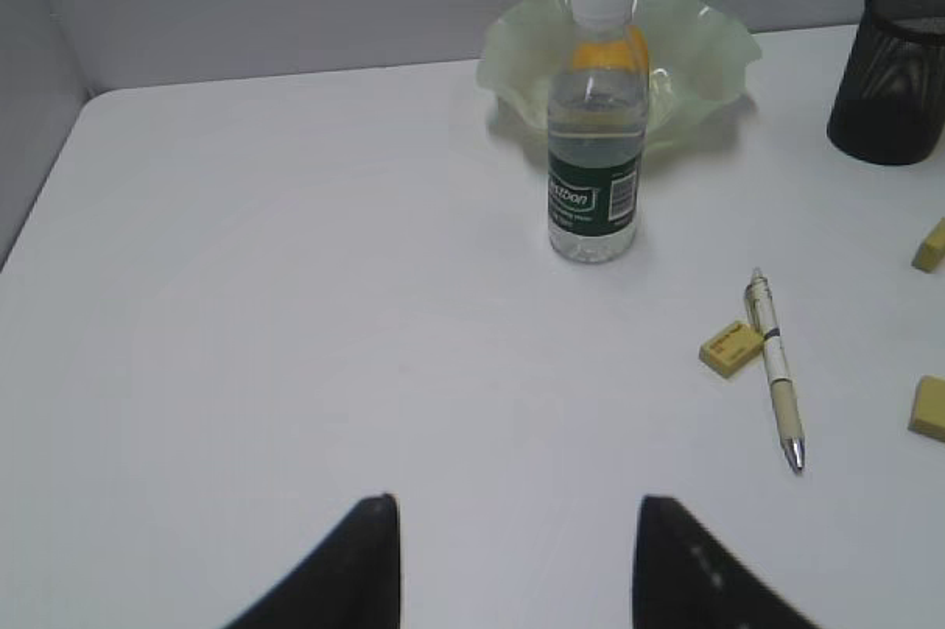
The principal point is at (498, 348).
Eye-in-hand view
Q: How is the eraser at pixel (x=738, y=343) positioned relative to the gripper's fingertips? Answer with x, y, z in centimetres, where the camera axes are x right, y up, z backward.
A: [13.6, 3.4, -32.2]
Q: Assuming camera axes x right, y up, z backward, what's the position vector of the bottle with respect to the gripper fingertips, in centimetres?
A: [5.3, 16.6, -31.1]
